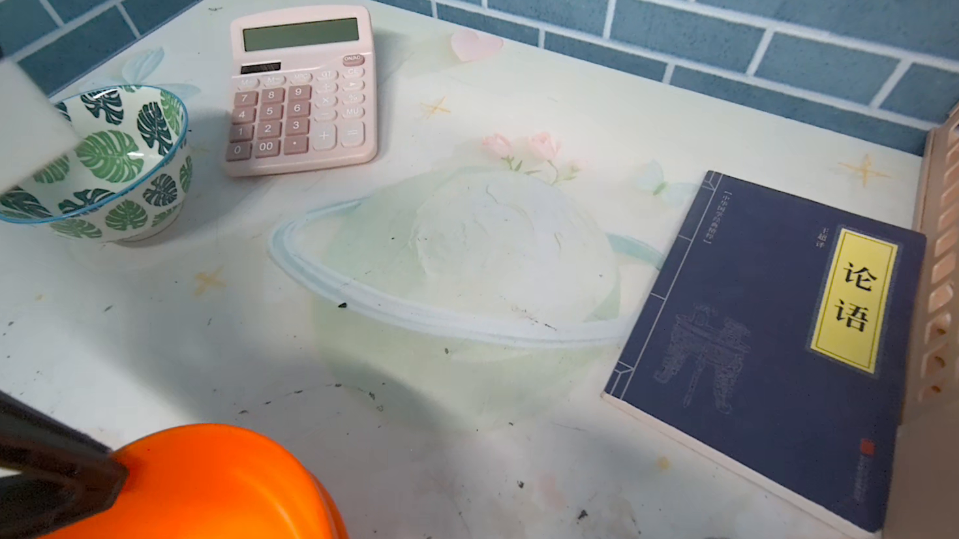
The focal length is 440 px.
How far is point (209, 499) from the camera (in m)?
0.169
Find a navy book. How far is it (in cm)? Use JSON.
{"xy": [765, 350], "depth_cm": 24.5}
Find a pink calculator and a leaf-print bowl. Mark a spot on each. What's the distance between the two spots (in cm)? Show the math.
Pink calculator: pixel (304, 57), depth: about 37.1 cm
Leaf-print bowl: pixel (134, 136), depth: about 32.9 cm
Gap in the image plane: about 13.5 cm
Depth gap = 37.1 - 32.9 = 4.2 cm
Straight-line distance = sqrt(gap in the image plane^2 + depth gap^2) = sqrt(13.5^2 + 4.2^2) = 14.1 cm
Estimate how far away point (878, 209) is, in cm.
30.3
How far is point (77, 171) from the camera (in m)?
0.317
